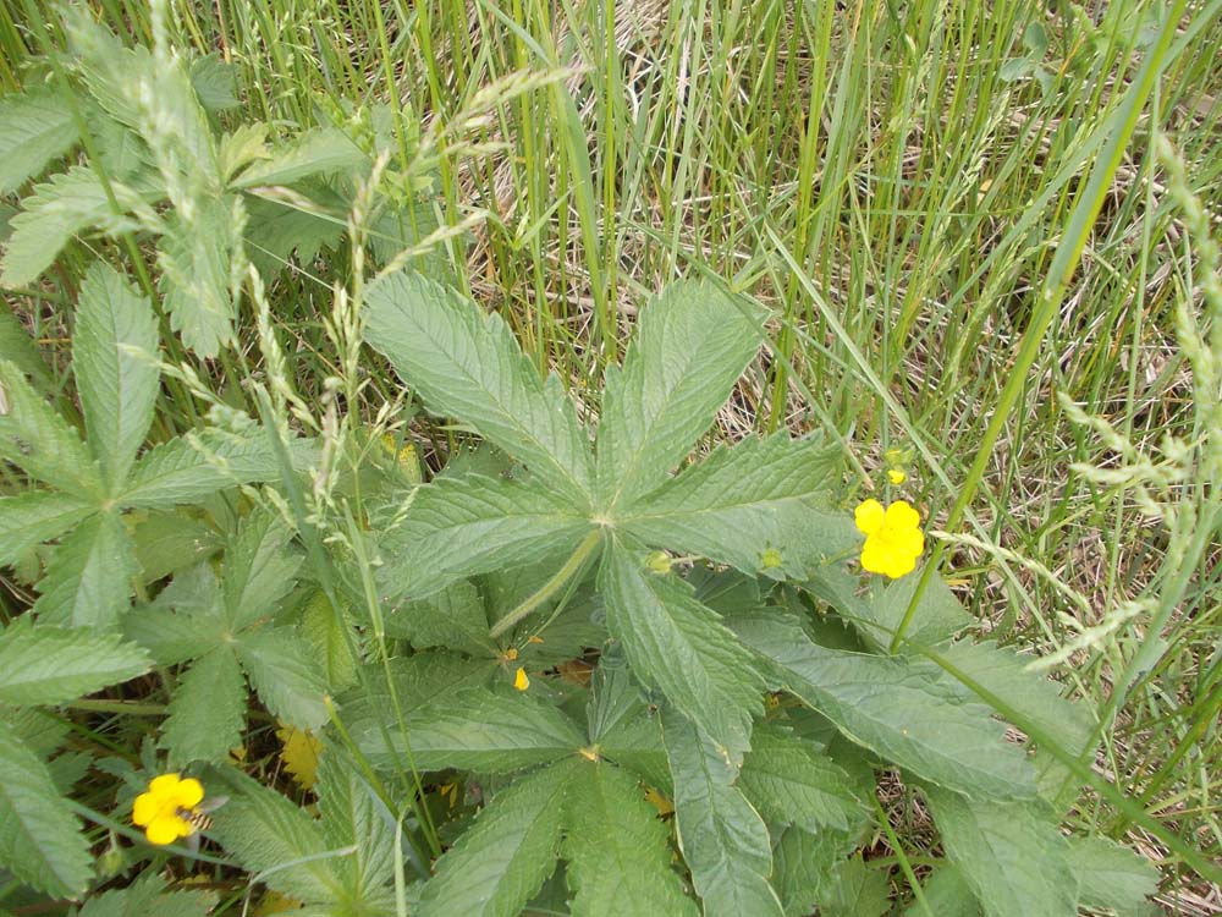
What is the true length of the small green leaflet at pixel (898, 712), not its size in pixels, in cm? 9.4 cm
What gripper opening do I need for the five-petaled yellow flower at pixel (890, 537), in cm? 2.2 cm
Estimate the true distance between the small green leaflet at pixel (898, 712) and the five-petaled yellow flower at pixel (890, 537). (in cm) 4.9 cm
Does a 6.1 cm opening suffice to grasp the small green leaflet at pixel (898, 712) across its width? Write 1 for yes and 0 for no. 1
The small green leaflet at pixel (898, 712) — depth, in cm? 36.2 cm
